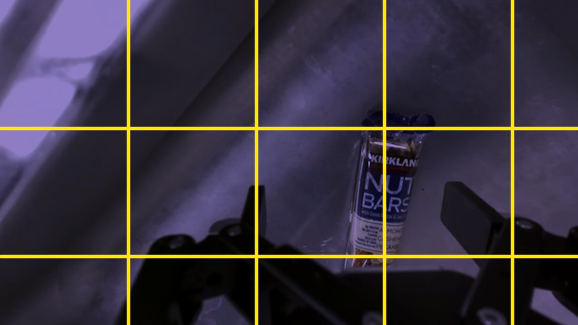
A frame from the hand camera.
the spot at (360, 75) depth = 203mm.
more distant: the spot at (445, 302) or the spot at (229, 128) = The spot at (229, 128).
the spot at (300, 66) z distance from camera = 204mm.
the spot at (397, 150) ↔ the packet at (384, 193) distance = 29mm.
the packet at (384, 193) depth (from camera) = 209mm.
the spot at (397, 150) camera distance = 201mm.
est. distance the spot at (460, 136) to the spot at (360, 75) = 75mm.
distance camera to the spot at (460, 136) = 210mm.
